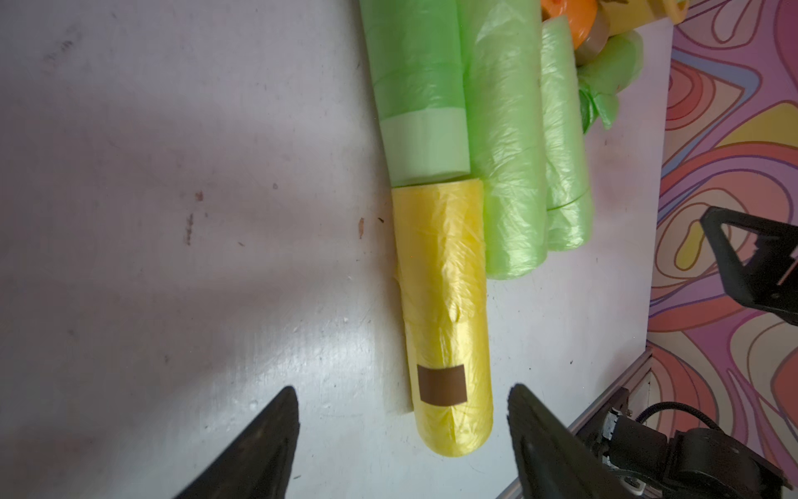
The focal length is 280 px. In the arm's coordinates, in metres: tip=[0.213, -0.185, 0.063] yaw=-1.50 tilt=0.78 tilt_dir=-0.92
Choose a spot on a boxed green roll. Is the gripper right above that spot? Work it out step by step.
Boxed green roll: at (411, 28)
Where the gripper would land: (333, 352)
Gap right in the image ≈ 0.019 m
Gap up in the image ≈ 0.130 m
Image right, in the arm's axes = (cos(yaw), sin(yaw)) = (cos(-1.50), sin(-1.50)) = (0.071, -0.997)
Image up, in the arm's axes = (-sin(yaw), cos(yaw)) = (0.997, 0.071)
Move = gap right · image right + gap up · image up = 0.019 · (0.071, -0.997) + 0.130 · (0.997, 0.071) = (0.131, -0.010) m
New position = tip + move = (0.213, -0.185) + (0.131, -0.010) = (0.344, -0.195) m
Distance to move = √(0.131² + (-0.010)²) = 0.131 m
Lined up (within 0.02 m)? 0.131 ≥ 0.02, so no
